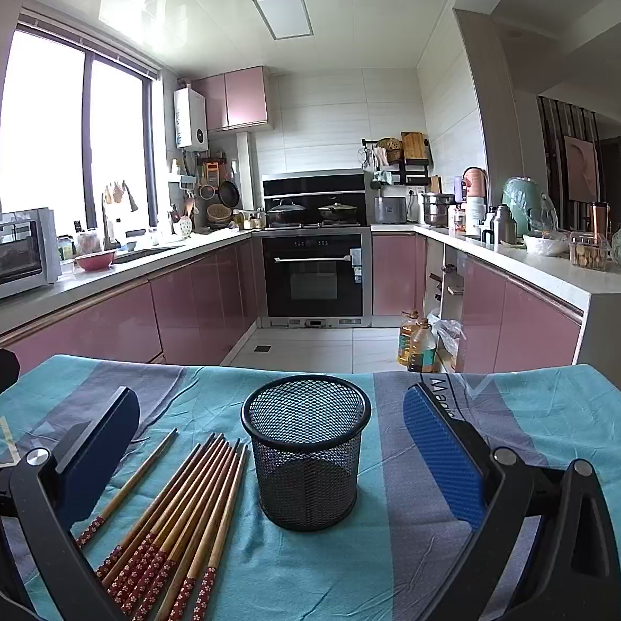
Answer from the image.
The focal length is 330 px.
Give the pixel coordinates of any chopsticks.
(x=182, y=510)
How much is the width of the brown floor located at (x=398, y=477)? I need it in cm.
brown floor not visible
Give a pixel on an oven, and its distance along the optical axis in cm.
(x=315, y=277), 247.9 cm
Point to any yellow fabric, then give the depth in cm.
not in this picture
